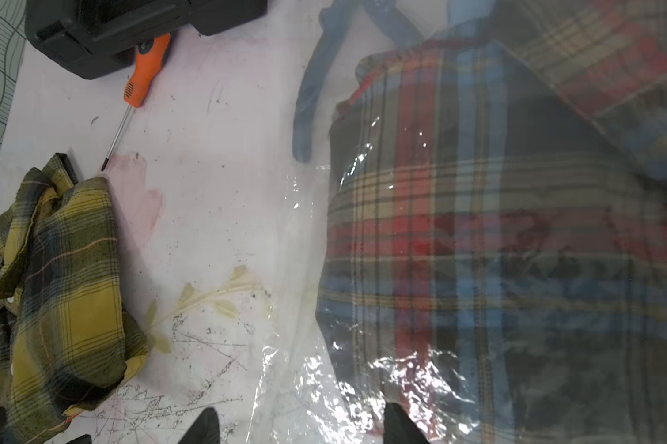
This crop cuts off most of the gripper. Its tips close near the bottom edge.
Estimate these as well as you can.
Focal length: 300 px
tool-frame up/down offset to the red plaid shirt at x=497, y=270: 1 in up
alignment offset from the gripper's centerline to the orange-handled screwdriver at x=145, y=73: 6 in left, 4 in up
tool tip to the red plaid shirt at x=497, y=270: 4 in
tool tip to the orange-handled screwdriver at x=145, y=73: 13 in
